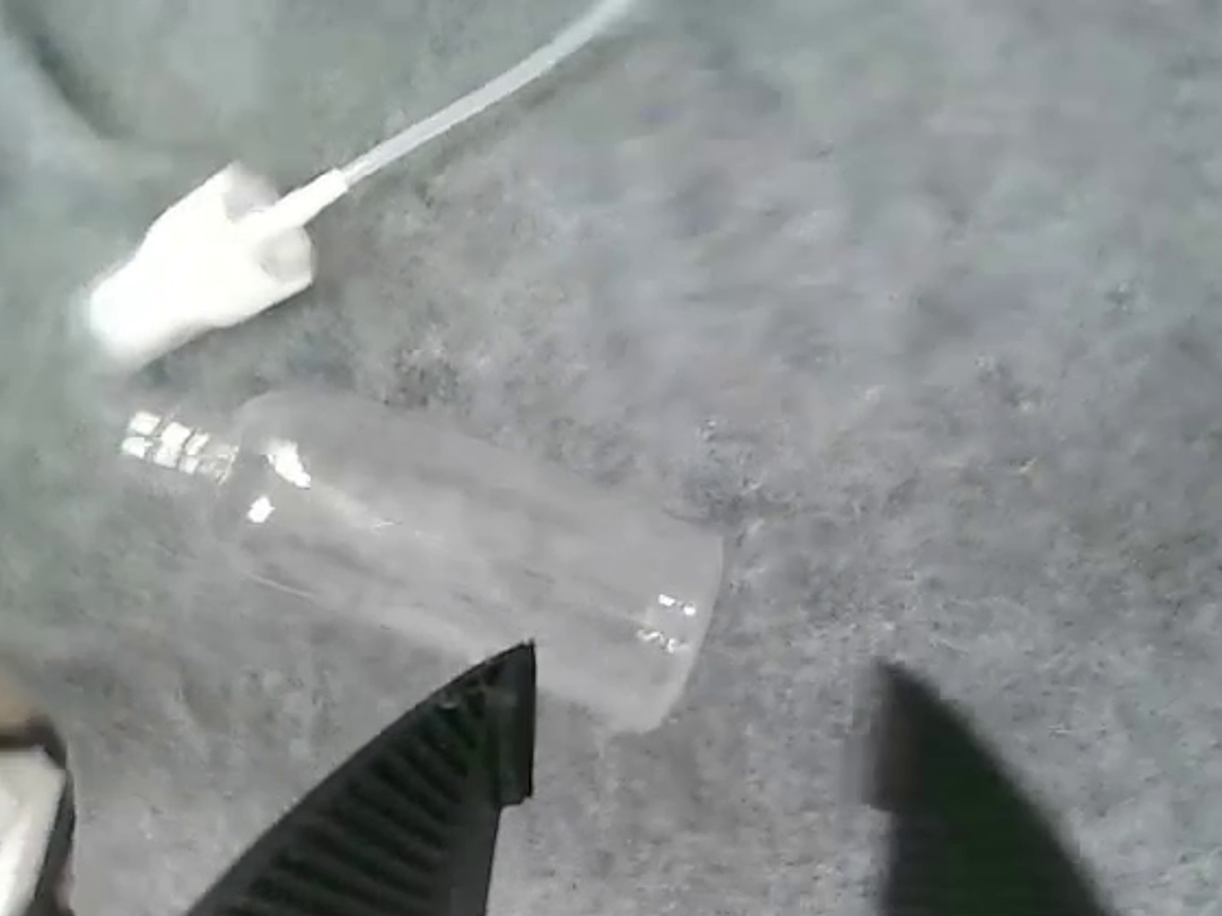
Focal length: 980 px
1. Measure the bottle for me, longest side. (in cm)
13.2
